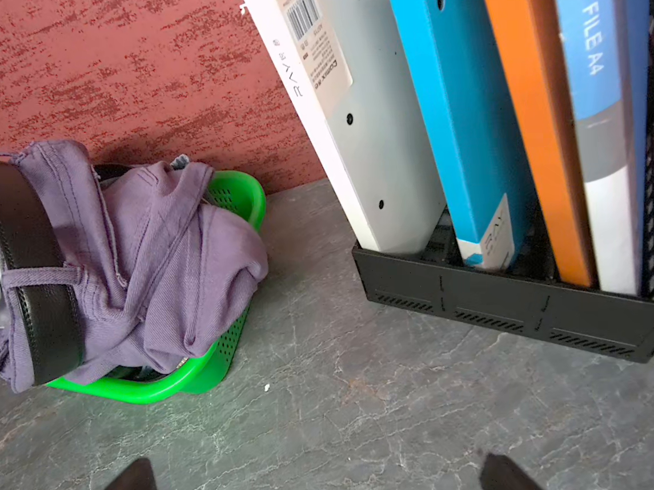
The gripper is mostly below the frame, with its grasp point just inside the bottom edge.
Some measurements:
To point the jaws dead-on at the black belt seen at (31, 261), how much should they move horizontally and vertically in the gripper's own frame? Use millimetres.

Left: 217mm, then down: 38mm.

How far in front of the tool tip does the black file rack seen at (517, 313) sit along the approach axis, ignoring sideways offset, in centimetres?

About 22.7cm.

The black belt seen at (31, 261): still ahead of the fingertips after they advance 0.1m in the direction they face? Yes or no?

Yes.

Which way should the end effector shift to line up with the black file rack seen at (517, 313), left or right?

Right.

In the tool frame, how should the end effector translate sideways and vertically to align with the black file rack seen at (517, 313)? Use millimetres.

Right: 176mm, then down: 99mm.

